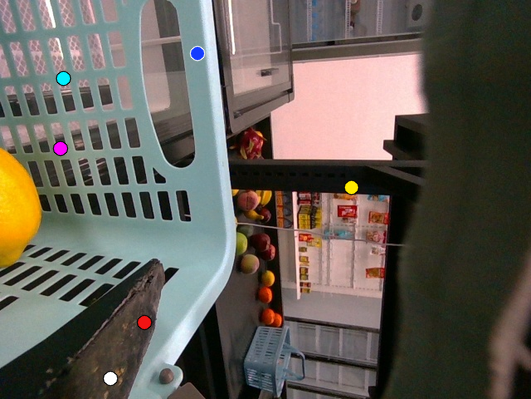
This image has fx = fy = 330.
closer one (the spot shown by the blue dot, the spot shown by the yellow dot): the spot shown by the blue dot
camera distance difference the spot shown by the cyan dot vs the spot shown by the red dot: 14.5 centimetres
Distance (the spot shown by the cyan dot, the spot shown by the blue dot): 10.6 centimetres
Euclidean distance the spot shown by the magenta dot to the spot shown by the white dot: 26.2 centimetres
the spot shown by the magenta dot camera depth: 28.0 centimetres
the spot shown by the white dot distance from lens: 7.5 centimetres
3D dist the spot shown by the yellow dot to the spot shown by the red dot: 58.9 centimetres
